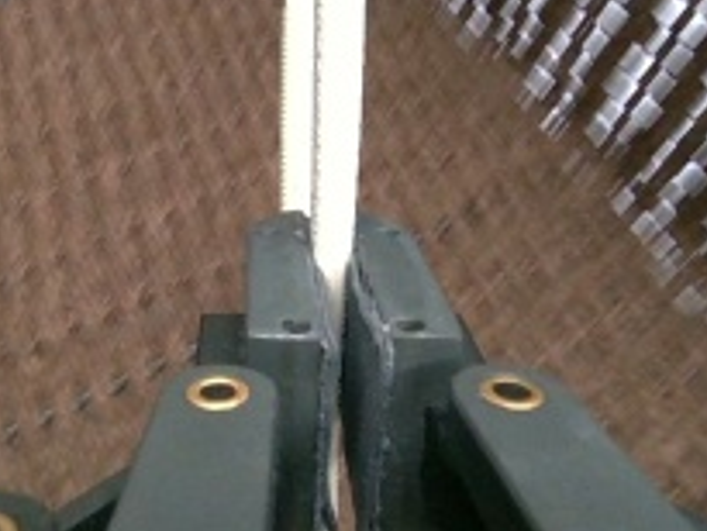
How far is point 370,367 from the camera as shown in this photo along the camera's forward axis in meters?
0.08

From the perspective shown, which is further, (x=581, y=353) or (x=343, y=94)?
(x=581, y=353)

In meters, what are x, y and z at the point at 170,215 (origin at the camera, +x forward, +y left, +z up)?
(0.253, 0.064, 0.017)

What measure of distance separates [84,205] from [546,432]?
0.21 metres

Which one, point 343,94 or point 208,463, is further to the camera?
point 343,94

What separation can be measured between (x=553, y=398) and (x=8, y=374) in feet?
0.63

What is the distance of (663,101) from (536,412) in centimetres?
20.3

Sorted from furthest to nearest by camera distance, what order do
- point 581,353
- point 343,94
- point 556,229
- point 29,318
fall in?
point 556,229 → point 581,353 → point 29,318 → point 343,94

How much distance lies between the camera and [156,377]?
22.6 cm

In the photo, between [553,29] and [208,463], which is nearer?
[208,463]

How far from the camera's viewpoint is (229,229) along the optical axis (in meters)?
0.25

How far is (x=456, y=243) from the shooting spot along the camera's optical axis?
264 mm

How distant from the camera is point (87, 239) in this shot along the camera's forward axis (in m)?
0.24

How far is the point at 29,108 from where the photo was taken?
10.46 inches

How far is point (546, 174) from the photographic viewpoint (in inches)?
11.13

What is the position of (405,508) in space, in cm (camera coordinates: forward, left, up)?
(8.3, -0.5, -2.6)

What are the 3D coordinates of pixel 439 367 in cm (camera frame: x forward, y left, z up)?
(8.1, -0.9, -1.1)

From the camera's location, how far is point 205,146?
0.882ft

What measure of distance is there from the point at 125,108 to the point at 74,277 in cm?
7.2

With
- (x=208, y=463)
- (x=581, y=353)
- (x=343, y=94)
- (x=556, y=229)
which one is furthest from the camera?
(x=556, y=229)

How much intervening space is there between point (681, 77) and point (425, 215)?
8.8 cm

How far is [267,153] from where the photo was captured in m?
0.27

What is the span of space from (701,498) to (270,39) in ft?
0.71
